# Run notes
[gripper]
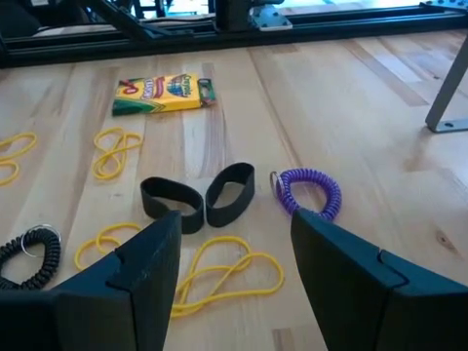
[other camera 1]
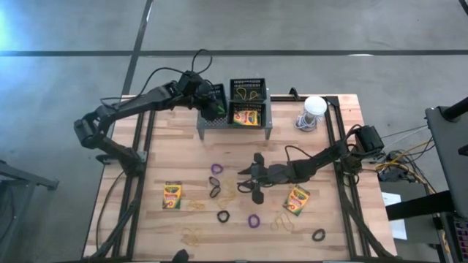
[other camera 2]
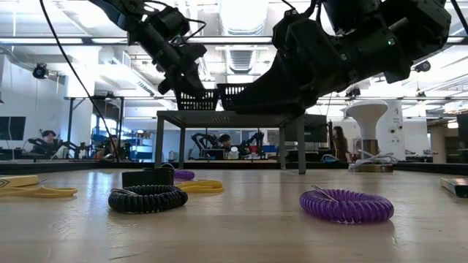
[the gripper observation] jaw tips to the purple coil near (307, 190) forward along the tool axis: 14 cm
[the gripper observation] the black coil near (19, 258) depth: 22 cm
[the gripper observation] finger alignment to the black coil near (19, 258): left by 14 cm; down by 8 cm
